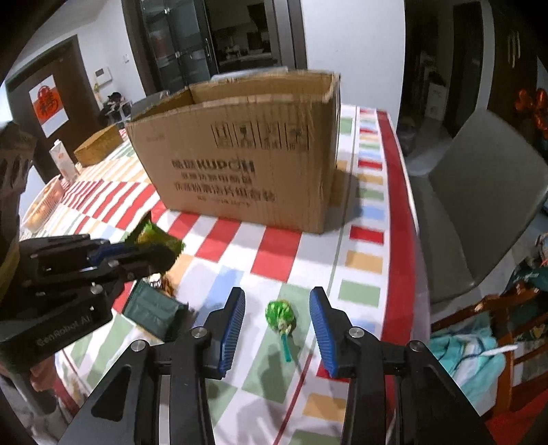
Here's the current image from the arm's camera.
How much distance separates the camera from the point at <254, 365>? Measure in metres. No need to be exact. About 0.16 m.
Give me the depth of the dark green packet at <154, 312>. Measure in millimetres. About 187 mm.
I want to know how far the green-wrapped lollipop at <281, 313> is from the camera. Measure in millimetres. About 166 mm.
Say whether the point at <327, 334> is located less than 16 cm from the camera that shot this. Yep.
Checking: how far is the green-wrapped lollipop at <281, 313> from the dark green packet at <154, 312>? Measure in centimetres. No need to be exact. About 14 cm.
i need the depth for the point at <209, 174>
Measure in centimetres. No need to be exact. About 20 cm.
